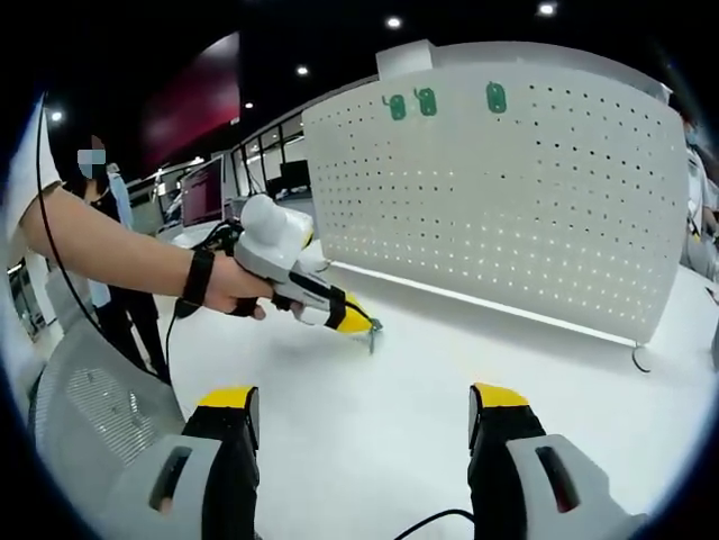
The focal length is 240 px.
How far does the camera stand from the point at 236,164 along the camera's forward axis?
519.2cm

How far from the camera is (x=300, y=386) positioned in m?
0.253

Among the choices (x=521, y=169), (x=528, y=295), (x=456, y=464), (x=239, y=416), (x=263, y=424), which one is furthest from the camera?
(x=528, y=295)

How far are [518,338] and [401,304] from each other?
0.641 feet

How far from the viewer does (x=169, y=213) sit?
10.767 ft

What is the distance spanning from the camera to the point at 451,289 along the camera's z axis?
38.5 cm

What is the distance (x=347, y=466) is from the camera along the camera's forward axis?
0.531ft

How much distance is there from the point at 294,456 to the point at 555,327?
381mm

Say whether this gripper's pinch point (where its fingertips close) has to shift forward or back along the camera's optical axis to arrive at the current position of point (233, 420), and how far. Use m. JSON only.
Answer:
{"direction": "back", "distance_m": 0.058}

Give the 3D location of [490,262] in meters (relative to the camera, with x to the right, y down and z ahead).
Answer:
(0.190, -0.024, 0.319)

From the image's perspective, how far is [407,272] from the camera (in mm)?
433

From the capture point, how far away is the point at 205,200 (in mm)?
685

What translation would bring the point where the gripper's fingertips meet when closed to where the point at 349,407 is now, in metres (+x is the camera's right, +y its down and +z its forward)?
(-0.025, 0.080, 0.095)

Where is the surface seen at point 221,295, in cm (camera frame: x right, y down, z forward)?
(-15.1, 1.8, 22.3)

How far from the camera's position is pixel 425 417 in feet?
0.655

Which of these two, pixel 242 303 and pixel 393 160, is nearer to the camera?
pixel 242 303

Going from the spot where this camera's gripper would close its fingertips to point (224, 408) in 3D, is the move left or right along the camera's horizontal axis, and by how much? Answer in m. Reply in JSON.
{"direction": "left", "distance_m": 0.068}

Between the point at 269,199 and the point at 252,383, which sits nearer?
the point at 269,199

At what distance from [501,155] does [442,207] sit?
0.124 m

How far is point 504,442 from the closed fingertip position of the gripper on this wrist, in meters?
0.082

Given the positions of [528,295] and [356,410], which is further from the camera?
[528,295]

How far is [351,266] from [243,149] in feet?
20.956

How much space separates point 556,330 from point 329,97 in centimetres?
466.0

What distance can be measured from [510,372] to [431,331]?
0.415 feet

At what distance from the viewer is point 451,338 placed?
0.299 meters

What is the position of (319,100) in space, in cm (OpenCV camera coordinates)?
(-81.0, -332.0, 347.7)

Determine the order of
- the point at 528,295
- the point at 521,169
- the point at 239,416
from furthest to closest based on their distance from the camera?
1. the point at 528,295
2. the point at 521,169
3. the point at 239,416
